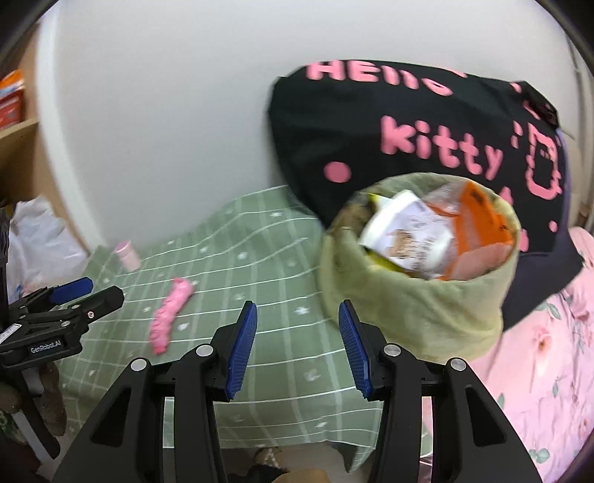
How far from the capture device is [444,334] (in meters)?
0.17

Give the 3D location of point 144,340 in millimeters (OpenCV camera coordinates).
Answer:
(-249, 148, 296)

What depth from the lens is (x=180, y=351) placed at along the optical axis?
27.7 cm

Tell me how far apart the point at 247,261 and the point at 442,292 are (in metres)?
0.33

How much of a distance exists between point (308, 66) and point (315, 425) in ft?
1.80

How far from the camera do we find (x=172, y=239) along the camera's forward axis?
1.666 ft

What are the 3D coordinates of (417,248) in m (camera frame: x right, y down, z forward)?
(0.124, -0.002, 0.212)

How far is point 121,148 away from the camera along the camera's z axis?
14.30 inches

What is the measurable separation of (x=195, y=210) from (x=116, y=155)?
9.75 inches

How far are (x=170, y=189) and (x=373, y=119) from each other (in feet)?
1.41

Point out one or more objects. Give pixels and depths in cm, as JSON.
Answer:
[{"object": "pink cup", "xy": [128, 255], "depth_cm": 44.2}, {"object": "orange packet", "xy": [479, 230], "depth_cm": 19.4}, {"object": "green checked table", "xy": [260, 253], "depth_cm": 40.7}, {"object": "yellow-green bag", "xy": [420, 301], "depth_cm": 16.4}, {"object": "white paper cup", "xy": [405, 230], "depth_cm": 22.8}, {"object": "pink segmented toy", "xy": [171, 312], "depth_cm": 32.0}]

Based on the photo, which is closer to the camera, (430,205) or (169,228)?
(430,205)

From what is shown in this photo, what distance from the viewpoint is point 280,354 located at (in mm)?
261

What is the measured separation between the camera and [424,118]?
294mm

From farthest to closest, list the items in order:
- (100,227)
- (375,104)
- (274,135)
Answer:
(100,227), (274,135), (375,104)

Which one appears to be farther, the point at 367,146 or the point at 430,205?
the point at 367,146

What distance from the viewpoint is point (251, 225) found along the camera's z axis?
1.356 ft

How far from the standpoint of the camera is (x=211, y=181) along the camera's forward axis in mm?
450
